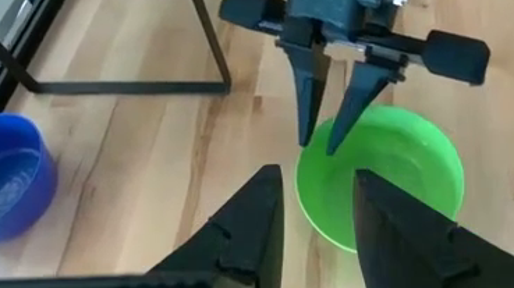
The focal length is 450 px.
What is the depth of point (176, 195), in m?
0.390
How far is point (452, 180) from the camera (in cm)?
33.6
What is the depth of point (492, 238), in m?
0.330
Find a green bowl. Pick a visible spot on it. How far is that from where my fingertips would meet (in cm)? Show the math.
Where the fingertips would meet: at (323, 187), depth ~ 11.0 cm
Green bowl: at (396, 145), depth ~ 36.8 cm
Forward = object depth - fingertip depth = 36.8 - 11.0 = 25.8 cm
Right of the fingertips ~ 8.4 cm
Down from the fingertips ~ 1.1 cm
Distance = sqrt(forward**2 + right**2 + down**2) = sqrt(25.8**2 + 8.4**2 + 1.1**2) = 27.2 cm
